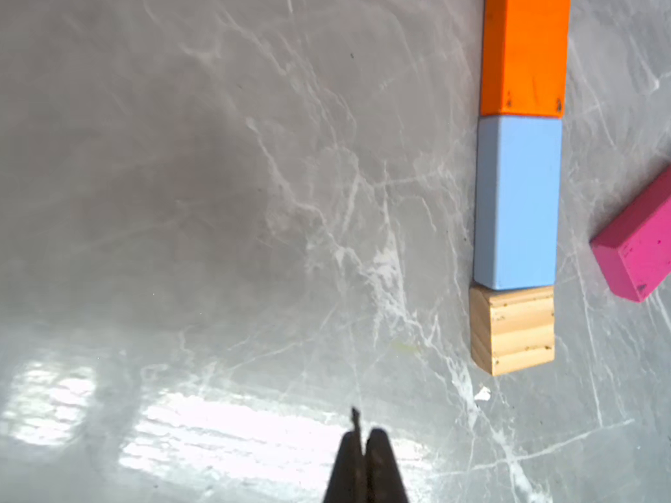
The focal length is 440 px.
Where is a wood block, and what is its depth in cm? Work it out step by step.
Position in the image: (509, 317)
Opposite edges: (471, 330), (553, 330)
Size in pixels = 553 - 471 = 82 px
Physical size ~ 3.3 cm
Depth = focal length * physical size / size in pixels = 440 * 3.3 / 82 = 17.7 cm
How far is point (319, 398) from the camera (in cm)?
15.8
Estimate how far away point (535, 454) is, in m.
0.194
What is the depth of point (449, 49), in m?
0.163
